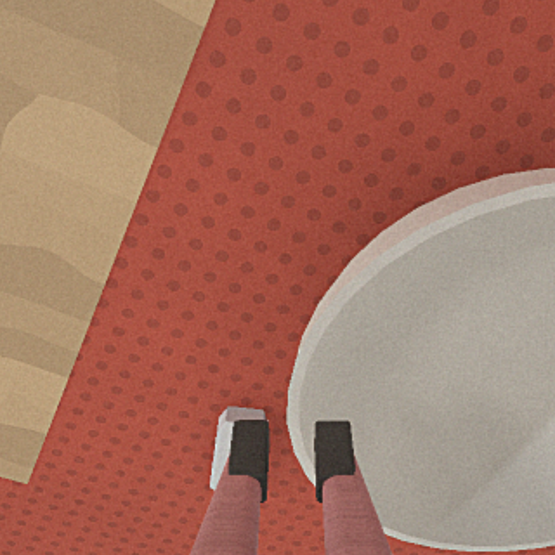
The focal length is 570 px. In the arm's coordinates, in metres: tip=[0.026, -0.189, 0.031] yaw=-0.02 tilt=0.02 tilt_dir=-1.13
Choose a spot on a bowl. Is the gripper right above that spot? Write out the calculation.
Bowl: pixel (552, 356)
Spot straight below the gripper: (290, 272)
Error right in the image ≈ 0.087 m
Error up in the image ≈ -0.030 m
Image right, in the arm's axes = (cos(yaw), sin(yaw)) = (cos(-0.02), sin(-0.02)) = (1.000, -0.020)
Image up, in the arm's axes = (-sin(yaw), cos(yaw)) = (0.020, 1.000)
Move = error right × image right + error up × image up = 0.087 × (1.000, -0.020) + (-0.030) × (0.020, 1.000) = (0.086, -0.032) m
Target = tip + move = (0.026, -0.189) + (0.086, -0.032) = (0.112, -0.221) m
Distance to move = √(0.086² + (-0.032)²) = 0.092 m
Lined up (within 0.02 m)? 0.092 ≥ 0.02, so no
